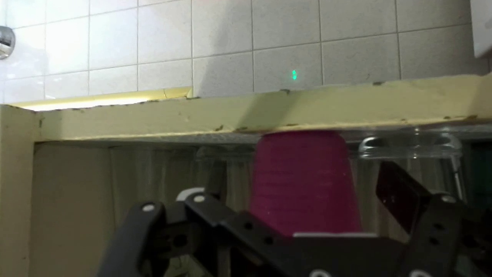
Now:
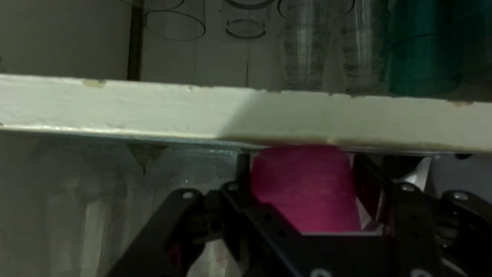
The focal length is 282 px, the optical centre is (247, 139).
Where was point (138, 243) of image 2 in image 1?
on the gripper
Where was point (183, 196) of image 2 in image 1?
on the gripper
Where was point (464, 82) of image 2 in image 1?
out of view
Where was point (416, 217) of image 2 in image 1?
on the gripper
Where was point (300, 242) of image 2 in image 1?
on the gripper
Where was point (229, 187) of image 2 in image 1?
on the gripper
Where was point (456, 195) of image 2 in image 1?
on the gripper
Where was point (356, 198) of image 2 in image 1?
on the gripper
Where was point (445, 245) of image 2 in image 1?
on the gripper
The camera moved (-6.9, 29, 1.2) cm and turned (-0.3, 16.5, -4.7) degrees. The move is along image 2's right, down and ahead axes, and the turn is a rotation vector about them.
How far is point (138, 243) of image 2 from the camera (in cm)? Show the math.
In image 1: it moves with the camera, so can't triangulate
Depth ~ 9.0 cm
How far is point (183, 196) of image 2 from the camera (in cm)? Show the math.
In image 1: it moves with the camera, so can't triangulate
Depth ~ 11.4 cm
